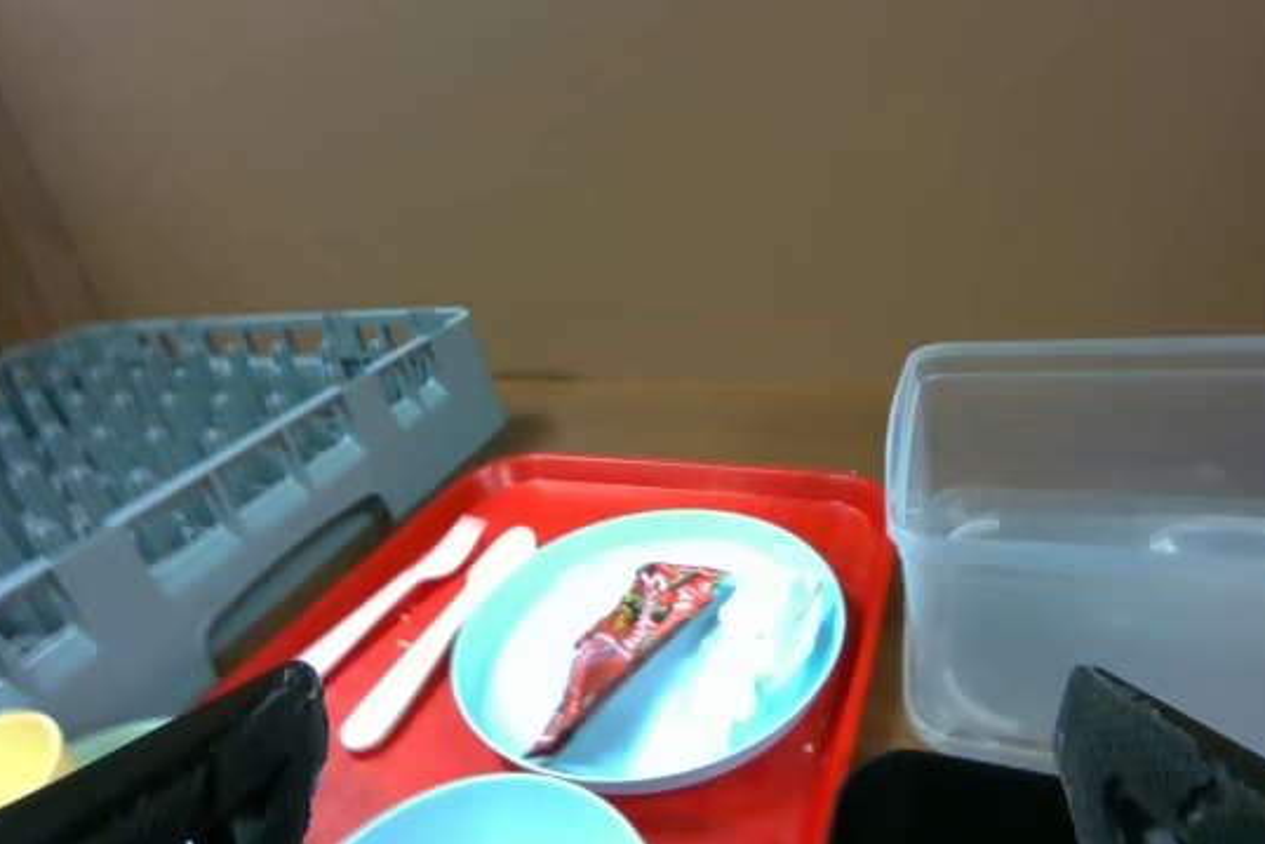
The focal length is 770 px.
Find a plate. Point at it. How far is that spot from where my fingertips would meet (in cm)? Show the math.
Where the fingertips would meet: at (689, 700), depth ≈ 9.5 cm
Plate: at (638, 751), depth ≈ 31.3 cm
Forward = object depth - fingertip depth = 31.3 - 9.5 = 21.8 cm
Right of the fingertips ≈ -2.2 cm
Down from the fingertips ≈ 10.1 cm
Total distance = √(forward² + right² + down²) = √(21.8² + (-2.2)² + 10.1²) = 24.1 cm
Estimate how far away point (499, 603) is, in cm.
39.5
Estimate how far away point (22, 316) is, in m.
0.83
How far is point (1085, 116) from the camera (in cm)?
49.4
